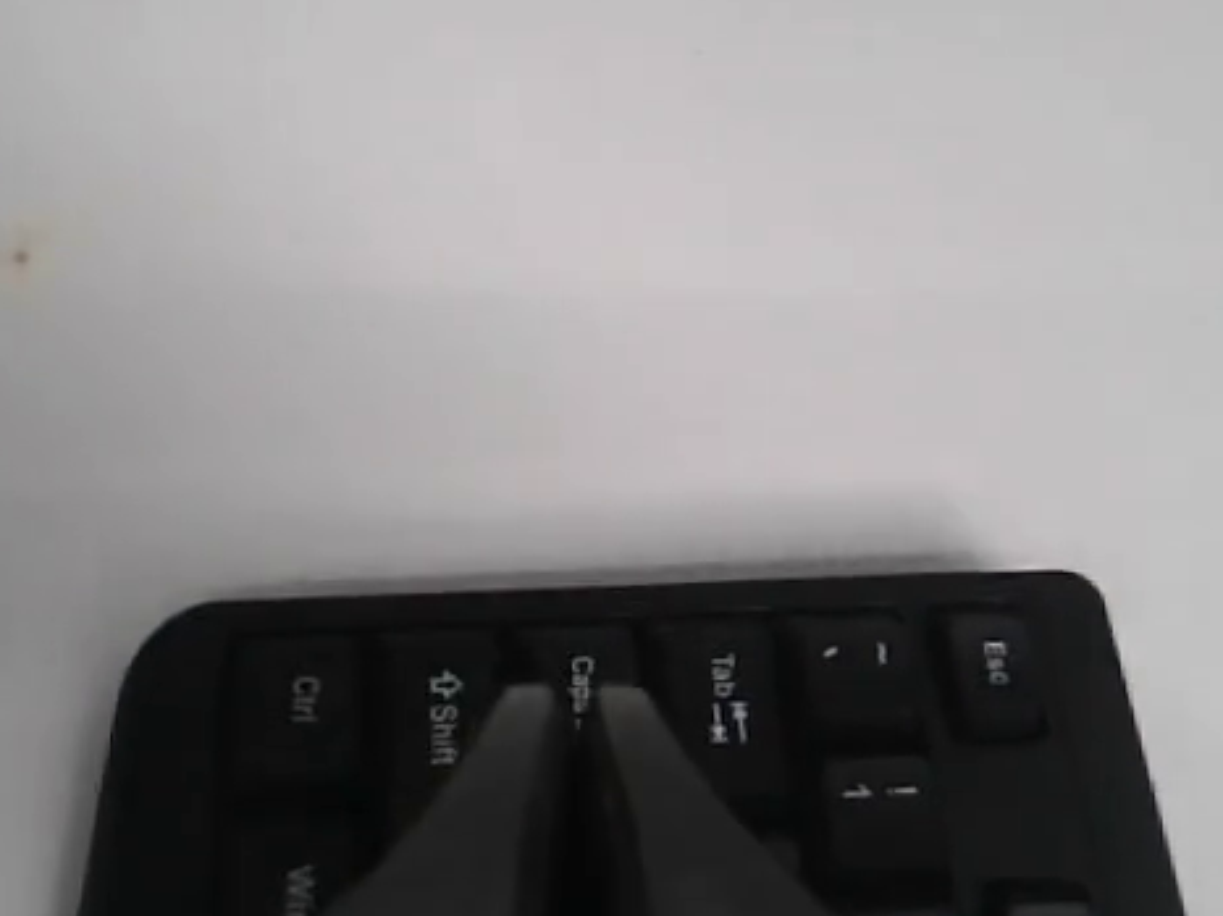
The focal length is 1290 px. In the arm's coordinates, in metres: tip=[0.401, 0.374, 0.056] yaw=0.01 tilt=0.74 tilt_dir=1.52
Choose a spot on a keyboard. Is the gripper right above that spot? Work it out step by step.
Keyboard: at (922, 744)
Where the gripper would land: (532, 908)
Error right in the picture: about 0.051 m
Error up in the picture: about 0.020 m
Picture right, in the arm's axes = (cos(yaw), sin(yaw)) = (cos(0.01), sin(0.01)) = (1.000, 0.010)
Picture up, in the arm's axes = (-sin(yaw), cos(yaw)) = (-0.010, 1.000)
Move = error right * picture right + error up * picture up = 0.051 * (1.000, 0.010) + 0.020 * (-0.010, 1.000) = (0.051, 0.021) m
New position = tip + move = (0.401, 0.374) + (0.051, 0.021) = (0.452, 0.395) m
Distance to move = sqrt(0.051^2 + 0.021^2) = 0.055 m
Lined up (within 0.02 m)? 0.055 >= 0.02, so no
